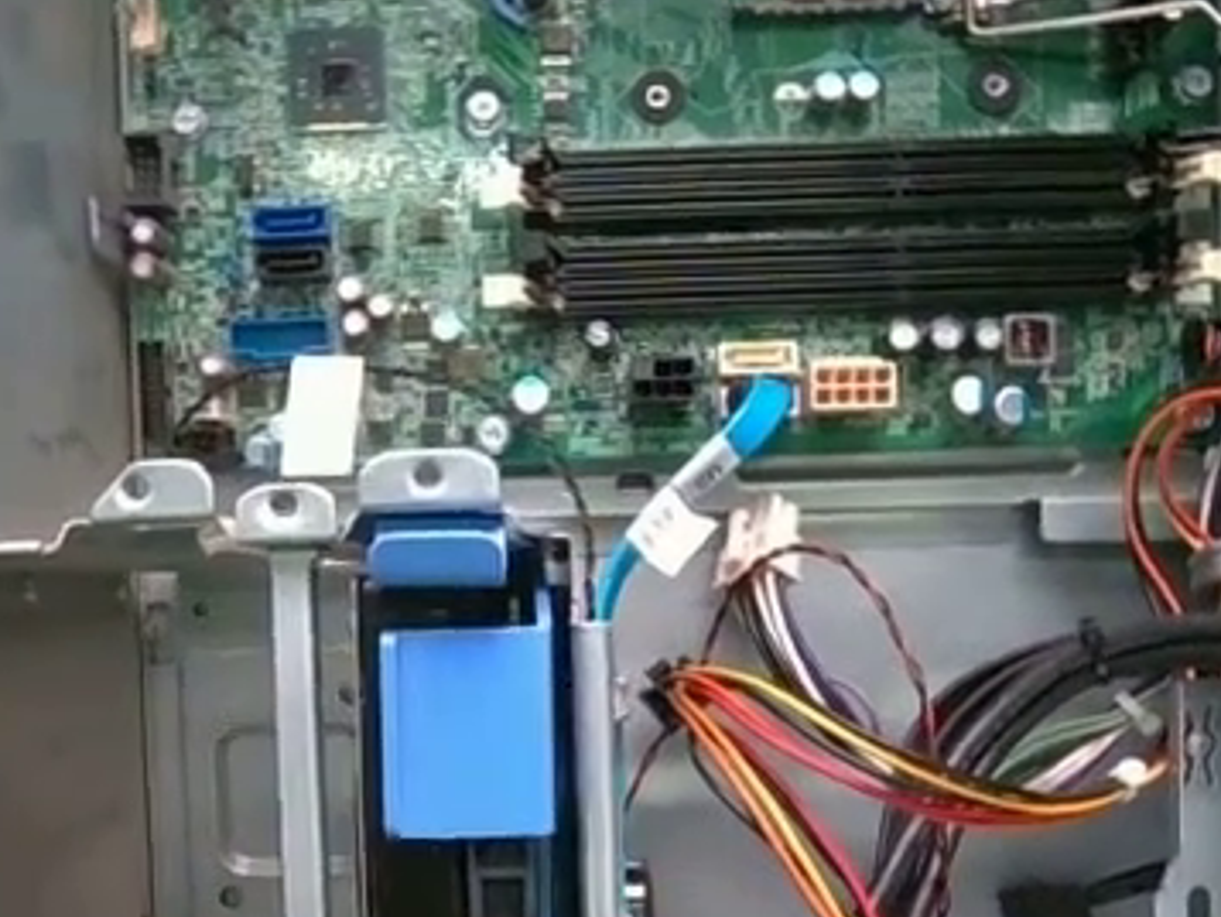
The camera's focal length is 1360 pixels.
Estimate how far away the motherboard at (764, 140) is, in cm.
29.5
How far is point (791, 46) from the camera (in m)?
0.300
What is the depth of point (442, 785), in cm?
16.8
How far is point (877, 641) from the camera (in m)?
0.316
